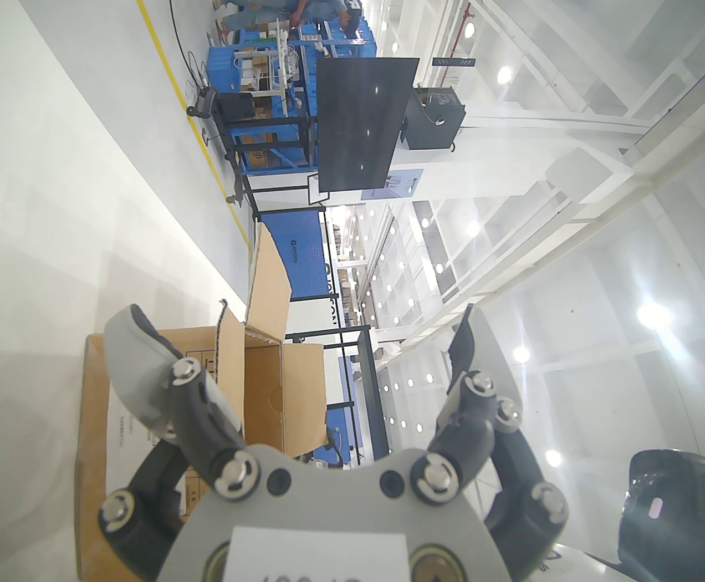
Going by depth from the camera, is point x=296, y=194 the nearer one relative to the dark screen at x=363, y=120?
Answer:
No
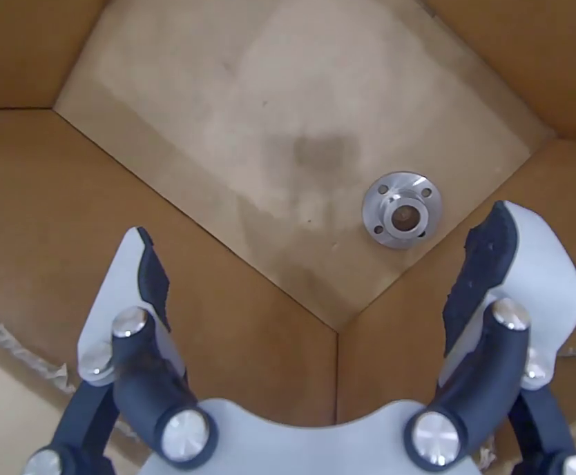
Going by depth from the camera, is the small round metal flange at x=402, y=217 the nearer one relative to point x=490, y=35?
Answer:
No
